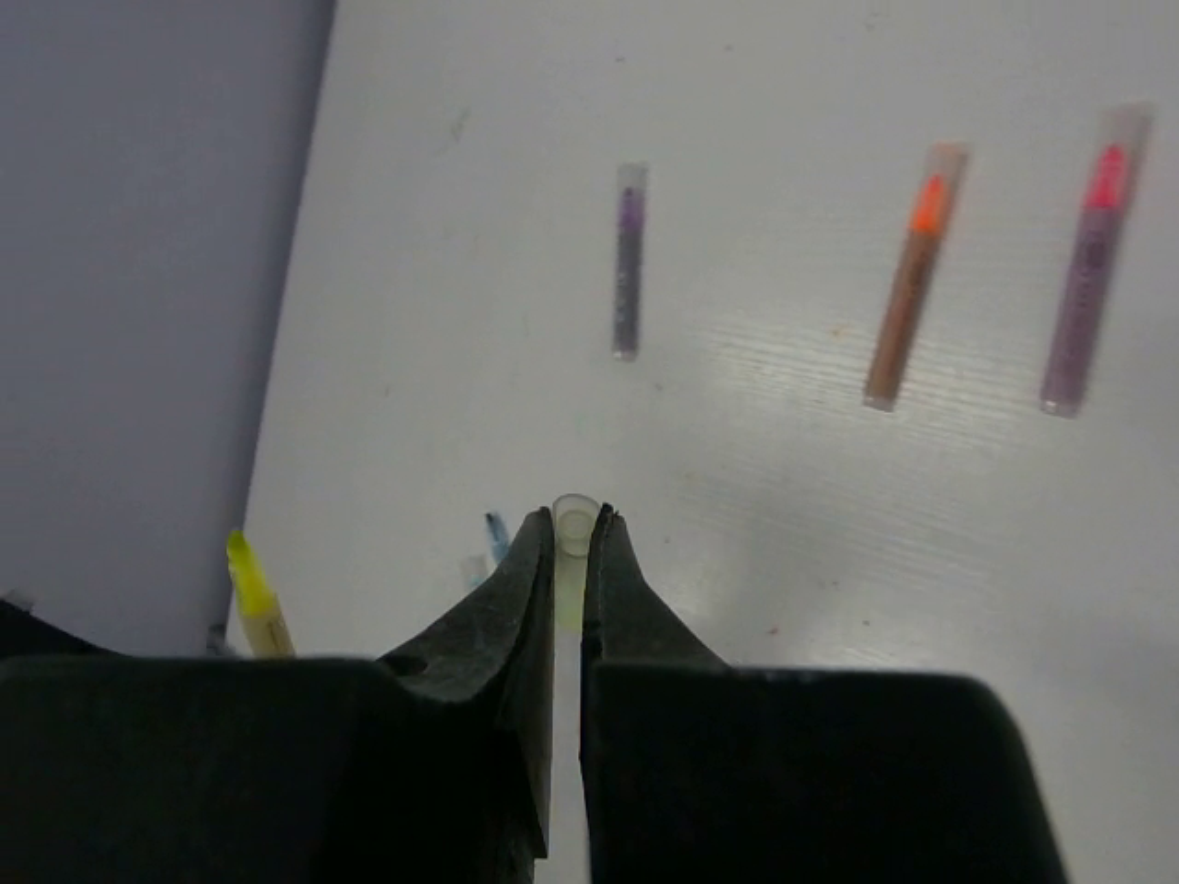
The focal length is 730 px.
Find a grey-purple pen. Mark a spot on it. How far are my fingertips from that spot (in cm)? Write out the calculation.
Where the fingertips would meet: pixel (578, 528), depth ≈ 14.9 cm
Grey-purple pen: pixel (632, 175), depth ≈ 44.4 cm
Forward = object depth − fingertip depth = 44.4 − 14.9 = 29.5 cm
Right of the fingertips ≈ 2.3 cm
Down from the fingertips ≈ -18.0 cm
Straight-line distance = √(forward² + right² + down²) = √(29.5² + 2.3² + (-18.0)²) = 34.6 cm
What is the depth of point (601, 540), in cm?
12.8
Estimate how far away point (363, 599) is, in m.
0.602
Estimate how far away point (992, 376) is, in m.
0.305
